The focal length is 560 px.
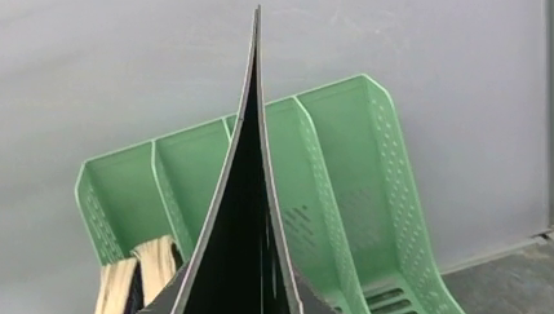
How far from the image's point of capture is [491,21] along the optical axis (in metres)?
0.672

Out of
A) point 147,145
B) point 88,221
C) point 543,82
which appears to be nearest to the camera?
point 88,221

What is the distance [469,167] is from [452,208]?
62 millimetres

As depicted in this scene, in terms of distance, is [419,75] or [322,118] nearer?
[322,118]

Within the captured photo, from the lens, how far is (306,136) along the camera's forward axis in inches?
23.39

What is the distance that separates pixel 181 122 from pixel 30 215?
0.228 metres

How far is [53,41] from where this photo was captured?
0.608 meters

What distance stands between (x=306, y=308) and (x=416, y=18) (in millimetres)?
601

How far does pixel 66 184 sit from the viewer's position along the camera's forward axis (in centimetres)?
67.3

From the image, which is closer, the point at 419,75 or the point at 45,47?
the point at 45,47

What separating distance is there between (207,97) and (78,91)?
147 mm

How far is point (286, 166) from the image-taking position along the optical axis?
0.639 metres

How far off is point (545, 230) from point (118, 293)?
1.995 feet

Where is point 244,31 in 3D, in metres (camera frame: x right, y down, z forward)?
(-0.037, -0.138, 0.635)

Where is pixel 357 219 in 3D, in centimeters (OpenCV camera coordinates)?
(9.6, 7.6, 68.3)

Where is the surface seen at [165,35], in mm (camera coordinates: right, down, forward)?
(-123, -133, 623)

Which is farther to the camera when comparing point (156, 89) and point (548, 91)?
point (548, 91)

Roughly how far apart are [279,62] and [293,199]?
0.158 meters

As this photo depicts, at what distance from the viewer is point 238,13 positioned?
626 millimetres

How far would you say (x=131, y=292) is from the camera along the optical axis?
485mm

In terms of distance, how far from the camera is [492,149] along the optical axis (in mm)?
740

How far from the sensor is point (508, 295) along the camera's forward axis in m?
0.653

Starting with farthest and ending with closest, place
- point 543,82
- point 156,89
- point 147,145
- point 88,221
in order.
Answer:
point 543,82
point 156,89
point 147,145
point 88,221
